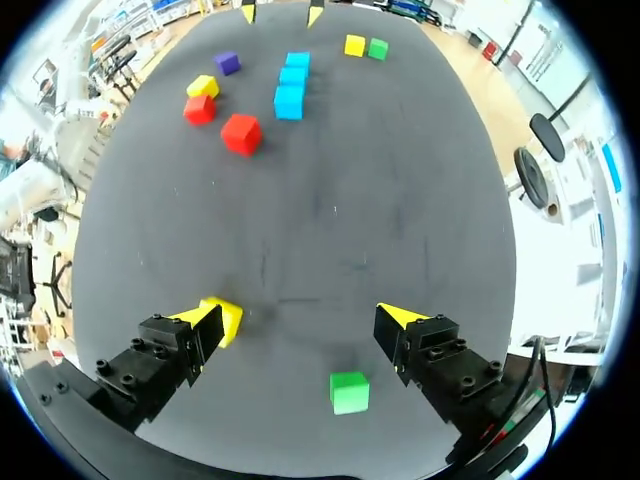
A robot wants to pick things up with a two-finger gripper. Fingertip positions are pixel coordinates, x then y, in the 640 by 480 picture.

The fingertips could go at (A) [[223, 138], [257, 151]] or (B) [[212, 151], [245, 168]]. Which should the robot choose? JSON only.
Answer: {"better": "A", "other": "slips"}

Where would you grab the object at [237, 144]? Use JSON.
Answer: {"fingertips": [[215, 143], [266, 151]]}

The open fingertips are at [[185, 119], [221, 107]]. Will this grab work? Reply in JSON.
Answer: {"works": true}

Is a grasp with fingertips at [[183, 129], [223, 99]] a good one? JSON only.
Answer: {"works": true}

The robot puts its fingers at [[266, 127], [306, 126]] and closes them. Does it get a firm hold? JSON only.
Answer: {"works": false, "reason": "misses"}

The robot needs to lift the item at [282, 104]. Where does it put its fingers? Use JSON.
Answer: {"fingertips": [[268, 107], [312, 107]]}

